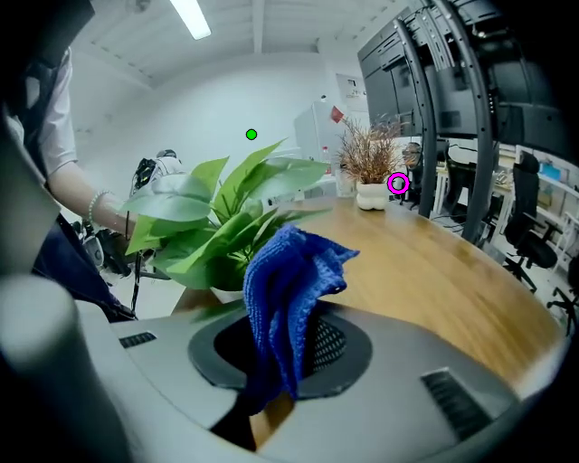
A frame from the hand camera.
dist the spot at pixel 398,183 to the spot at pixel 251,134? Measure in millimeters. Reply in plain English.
The straight-line distance between the spot at pixel 398,183 and the spot at pixel 251,134 is 2639 mm.
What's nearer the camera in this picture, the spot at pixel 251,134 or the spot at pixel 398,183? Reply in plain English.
Checking the spot at pixel 251,134 against the spot at pixel 398,183, the one with less depth is the spot at pixel 251,134.
